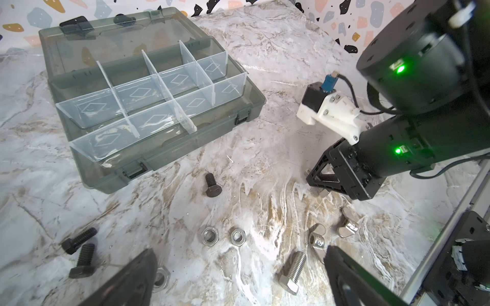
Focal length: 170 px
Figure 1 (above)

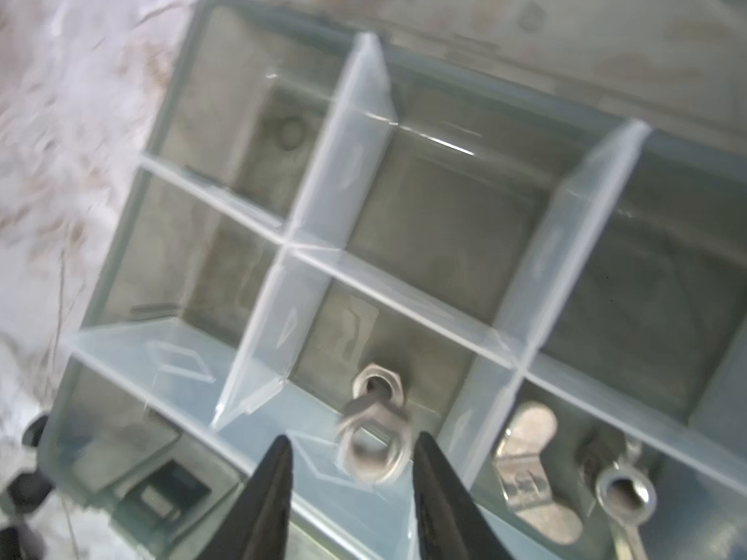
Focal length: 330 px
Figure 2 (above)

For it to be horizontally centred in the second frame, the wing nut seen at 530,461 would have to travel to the left.
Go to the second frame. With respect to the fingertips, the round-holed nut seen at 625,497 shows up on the right side of the frame.
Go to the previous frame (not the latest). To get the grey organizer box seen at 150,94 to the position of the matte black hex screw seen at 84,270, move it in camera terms 1.7 centimetres to the left, 23.0 centimetres down and 11.4 centimetres back.
